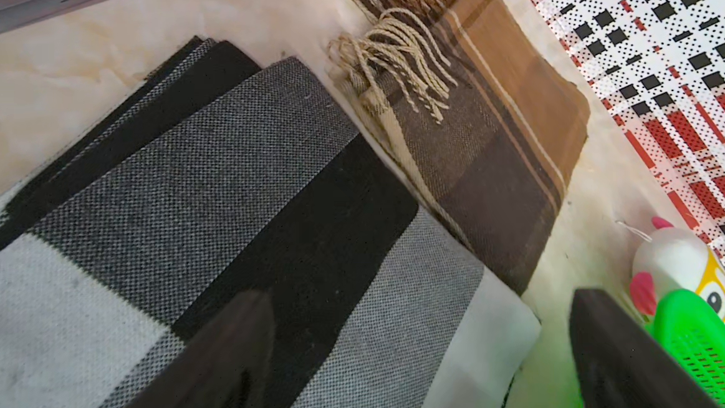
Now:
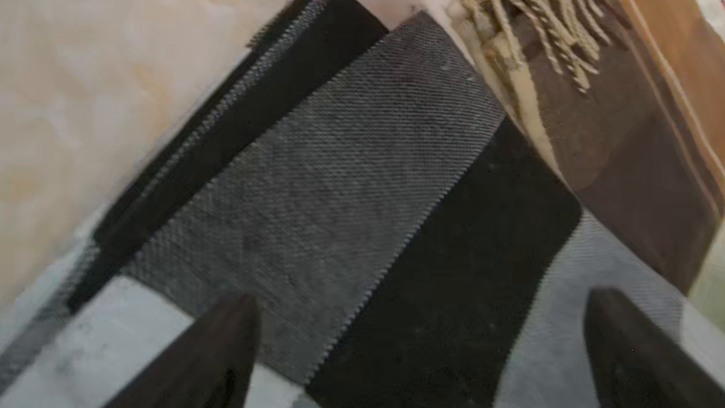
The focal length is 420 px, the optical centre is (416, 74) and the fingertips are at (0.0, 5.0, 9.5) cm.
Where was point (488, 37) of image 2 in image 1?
[361, 91]
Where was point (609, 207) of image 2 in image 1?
[463, 207]
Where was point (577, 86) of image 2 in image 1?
[434, 119]
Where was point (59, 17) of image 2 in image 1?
[11, 117]
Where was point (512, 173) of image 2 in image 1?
[359, 176]
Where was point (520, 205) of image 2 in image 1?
[365, 201]
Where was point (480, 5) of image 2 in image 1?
[353, 68]
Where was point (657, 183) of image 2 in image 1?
[504, 185]
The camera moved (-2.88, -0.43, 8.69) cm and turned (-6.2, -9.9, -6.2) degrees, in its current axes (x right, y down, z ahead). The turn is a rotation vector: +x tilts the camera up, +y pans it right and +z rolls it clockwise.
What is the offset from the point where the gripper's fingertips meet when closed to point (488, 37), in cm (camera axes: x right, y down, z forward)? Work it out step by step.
Match in image 1: (361, 91)
Lens distortion: small
With the camera's turn undone = (361, 91) rotated by (6.2, 9.9, 6.2) degrees = (435, 43)
Shift in x = 435 - 488 = -53 px
Pixels from centre = 435 - 416 = 19 px
Depth = (focal length * move right - pixels from centre * move ahead) / shift = (420 * (-2.88) - 19 * 8.69) / (-53) = (-1209.6 - 165.11) / (-53) = -1374.71 / (-53) = 25.9 cm
Right of the camera ~ 4.5 cm
Down from the camera ~ -2.1 cm
From the fingertips = (right, down, depth) - fingertips = (4.5, -2.1, 25.9) - (0.0, 5.0, 9.5) = (4.5, -7.1, 16.4) cm
Between the fingers? no
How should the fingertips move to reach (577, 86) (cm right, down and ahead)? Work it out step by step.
Match in image 1: (434, 119)
Lens distortion: small
With the camera's turn undone = (434, 119) rotated by (6.2, 9.9, 6.2) degrees = (505, 80)
Shift in x = 505 - 577 = -72 px
Pixels from centre = 505 - 416 = 89 px
Depth = (focal length * move right - pixels from centre * move ahead) / shift = (420 * (-2.88) - 89 * 8.69) / (-72) = (-1209.6 - 773.41) / (-72) = -1983.01 / (-72) = 27.5 cm
Right of the camera = (x - centre x) * depth / focal length = (577 - 416) * 27.5 / 420 = 10.5 cm
Down from the camera = (y - centre y) * depth / focal length = (86 - 74) * 27.5 / 420 = 0.8 cm
From the fingertips = (right, down, depth) - fingertips = (10.5, 0.8, 27.5) - (0.0, 5.0, 9.5) = (10.5, -4.2, 18.0) cm
Between the fingers? no
